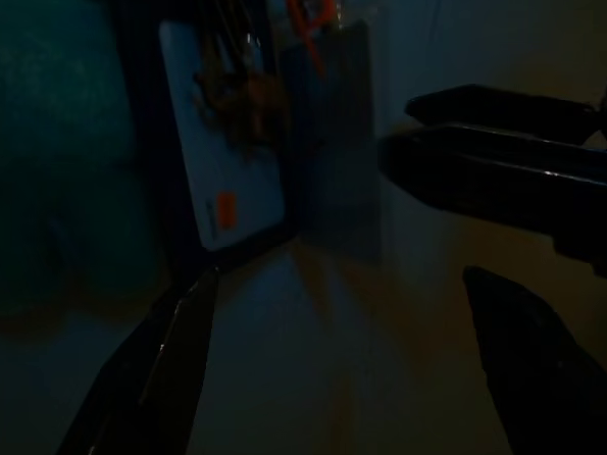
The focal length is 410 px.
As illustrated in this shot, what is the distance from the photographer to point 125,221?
0.12m

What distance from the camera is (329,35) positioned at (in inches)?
5.90

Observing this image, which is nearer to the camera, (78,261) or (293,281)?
(78,261)

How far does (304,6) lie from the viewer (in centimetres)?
15.8

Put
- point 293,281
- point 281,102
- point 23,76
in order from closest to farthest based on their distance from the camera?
point 23,76
point 281,102
point 293,281

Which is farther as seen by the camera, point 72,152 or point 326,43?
point 326,43

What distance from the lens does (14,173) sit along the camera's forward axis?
4.08 inches

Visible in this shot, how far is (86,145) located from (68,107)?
0.01 m

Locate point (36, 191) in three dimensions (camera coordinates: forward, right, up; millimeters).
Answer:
(108, -70, 10)

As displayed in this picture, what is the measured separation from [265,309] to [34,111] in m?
0.13

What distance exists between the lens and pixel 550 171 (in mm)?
114

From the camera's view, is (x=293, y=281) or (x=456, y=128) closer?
(x=456, y=128)

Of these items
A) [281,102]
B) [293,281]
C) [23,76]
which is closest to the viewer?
[23,76]

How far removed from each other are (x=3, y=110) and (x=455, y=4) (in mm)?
209

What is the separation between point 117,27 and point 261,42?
45 millimetres

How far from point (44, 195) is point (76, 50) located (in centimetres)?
3.9

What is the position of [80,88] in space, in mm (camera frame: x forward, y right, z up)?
(106, -58, 36)

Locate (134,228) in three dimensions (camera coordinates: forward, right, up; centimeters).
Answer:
(12.4, -5.1, 0.0)

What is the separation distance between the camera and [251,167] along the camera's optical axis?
0.487 feet

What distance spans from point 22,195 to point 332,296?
0.497 feet

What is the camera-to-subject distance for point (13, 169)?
0.10 m

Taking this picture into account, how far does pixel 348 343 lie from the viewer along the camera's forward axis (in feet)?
0.78

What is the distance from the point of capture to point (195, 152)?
0.13 meters
